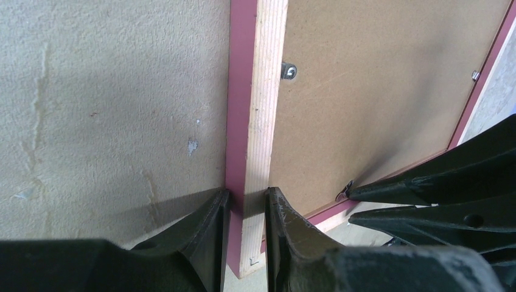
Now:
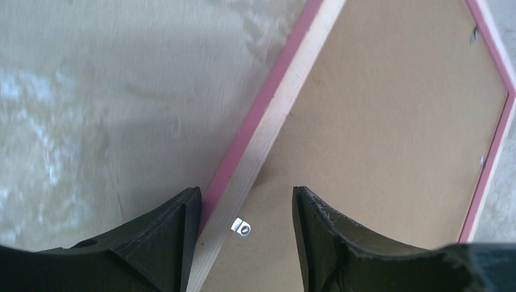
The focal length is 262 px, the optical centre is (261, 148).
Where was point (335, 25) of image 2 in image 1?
out of view
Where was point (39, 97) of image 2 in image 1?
out of view
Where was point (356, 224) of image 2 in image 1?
on the gripper
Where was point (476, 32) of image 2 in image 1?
out of view
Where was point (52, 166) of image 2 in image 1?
out of view
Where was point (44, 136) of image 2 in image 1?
out of view
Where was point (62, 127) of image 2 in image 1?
out of view
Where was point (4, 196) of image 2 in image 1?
out of view
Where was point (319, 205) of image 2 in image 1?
on the gripper
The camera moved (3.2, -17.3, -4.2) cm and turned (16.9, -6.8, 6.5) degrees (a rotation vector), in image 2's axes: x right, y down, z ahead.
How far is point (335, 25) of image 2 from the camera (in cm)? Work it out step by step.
Same point in image 1: out of view, so can't triangulate
Depth ≈ 18.6 cm
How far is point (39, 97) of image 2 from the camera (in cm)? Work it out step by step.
Same point in image 1: out of view, so can't triangulate
Depth ≈ 11.1 cm
